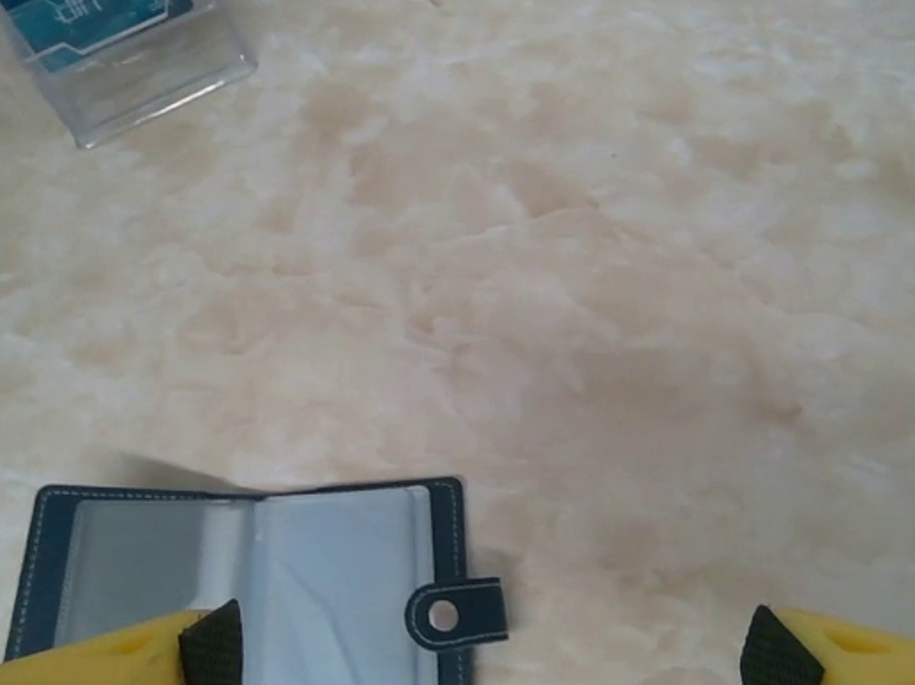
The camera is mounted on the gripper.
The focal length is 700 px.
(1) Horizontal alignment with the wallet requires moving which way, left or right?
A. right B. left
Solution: B.
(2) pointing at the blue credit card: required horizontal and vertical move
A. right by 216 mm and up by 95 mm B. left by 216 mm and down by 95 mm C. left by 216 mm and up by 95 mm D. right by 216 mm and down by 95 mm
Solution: C.
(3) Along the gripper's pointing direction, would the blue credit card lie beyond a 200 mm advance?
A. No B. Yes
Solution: B.
